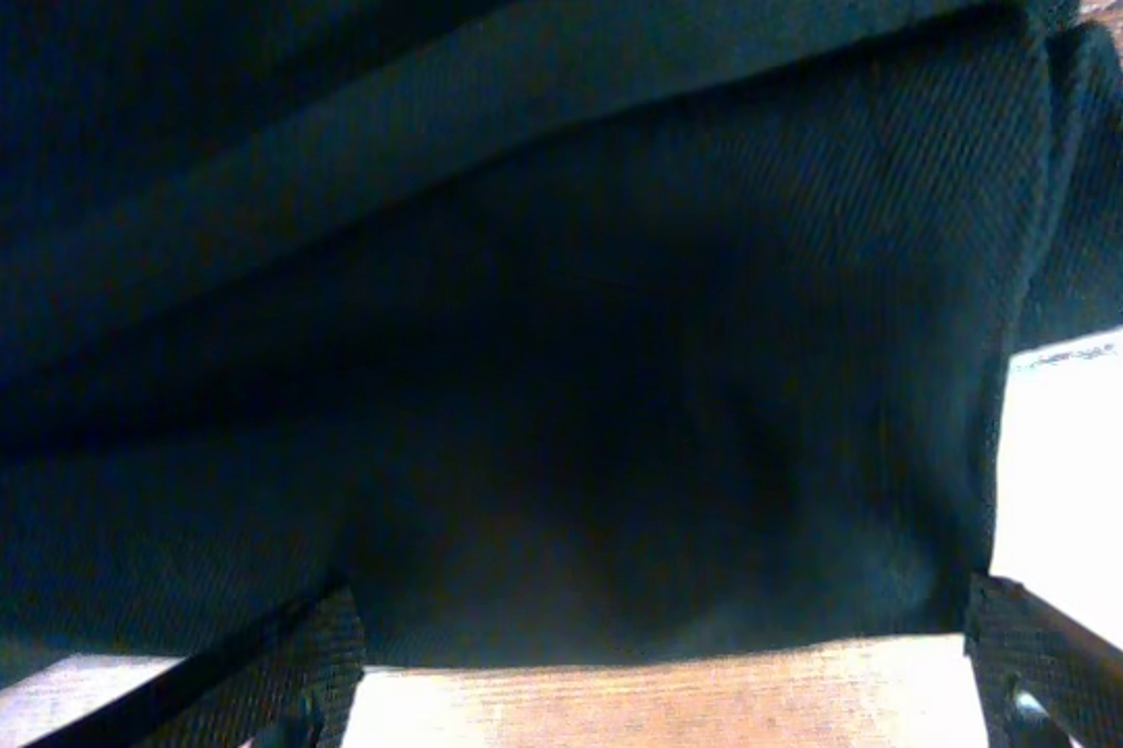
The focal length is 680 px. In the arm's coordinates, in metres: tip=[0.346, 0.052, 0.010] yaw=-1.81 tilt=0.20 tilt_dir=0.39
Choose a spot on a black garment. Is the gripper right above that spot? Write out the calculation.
Black garment: at (595, 402)
Going straight down, the gripper lands at: (652, 563)
Gap right in the picture ~ -0.009 m
Gap up in the picture ~ 0.028 m
Picture right, in the arm's axes = (cos(yaw), sin(yaw)) = (cos(-1.81), sin(-1.81)) = (-0.237, -0.972)
Picture up, in the arm's axes = (-sin(yaw), cos(yaw)) = (0.972, -0.237)
Move = gap right * picture right + gap up * picture up = -0.009 * (-0.237, -0.972) + 0.028 * (0.972, -0.237) = (0.029, 0.002) m
New position = tip + move = (0.346, 0.052) + (0.029, 0.002) = (0.375, 0.054) m
Length of the move = sqrt(0.029**2 + 0.002**2) = 0.029 m
Lined up (within 0.02 m)? 0.029 >= 0.02, so no
